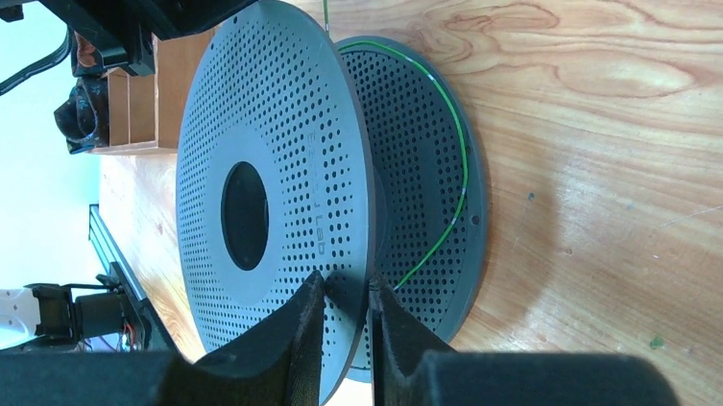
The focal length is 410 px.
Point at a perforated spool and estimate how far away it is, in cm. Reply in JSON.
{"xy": [417, 153], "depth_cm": 19.7}
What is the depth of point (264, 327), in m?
0.093
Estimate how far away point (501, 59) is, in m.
0.173
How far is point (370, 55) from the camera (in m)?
0.216
